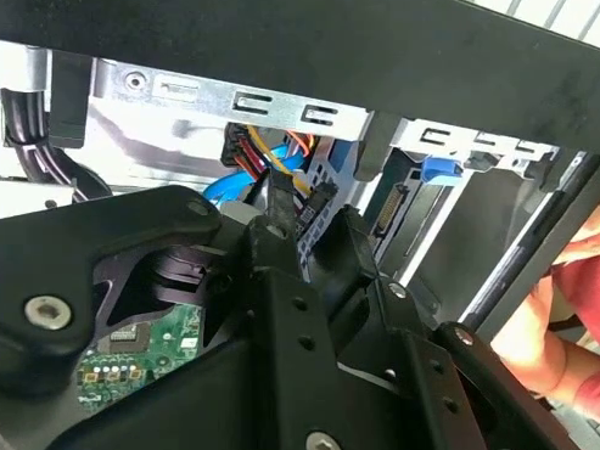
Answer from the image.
Question: Give the depth of pixel (425, 158) relative to the camera. Answer in centimetres. Leave out the unit.
Answer: 19.3

Question: Determine whether pixel (132, 268) is positioned farther from the camera than pixel (144, 174). Yes or no?
Answer: No

Question: what is distance of pixel (334, 425) to the camera
Answer in centimetres. Leave out the unit.
Answer: 6.7

Question: Less than 20 cm between the lens and pixel (265, 114)? Yes or no?
Answer: Yes

